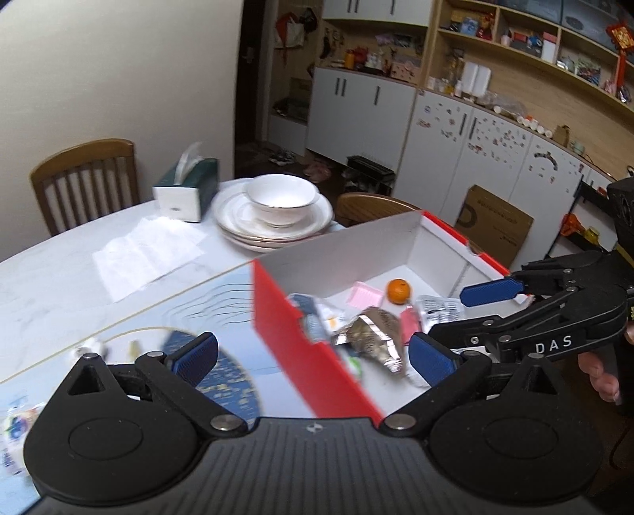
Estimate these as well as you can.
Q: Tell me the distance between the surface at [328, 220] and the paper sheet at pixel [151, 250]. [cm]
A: Around 29.8 cm
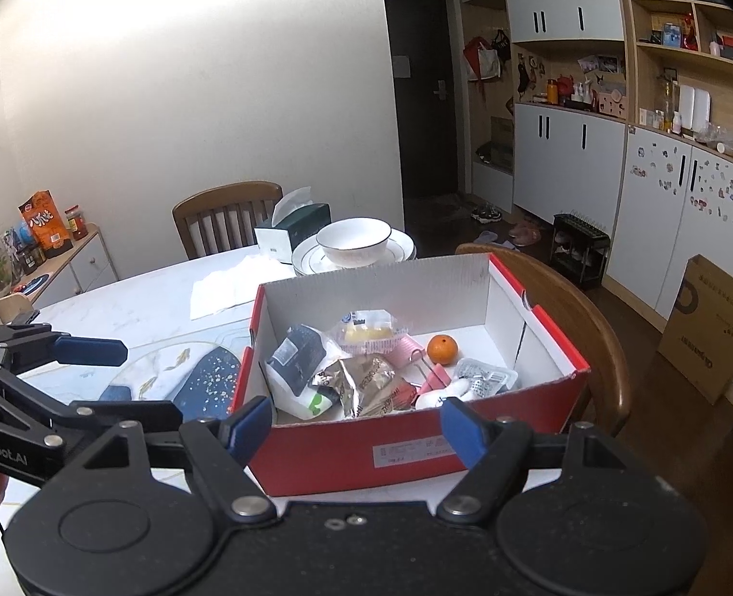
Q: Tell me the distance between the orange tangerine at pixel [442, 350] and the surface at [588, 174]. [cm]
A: Around 195.8 cm
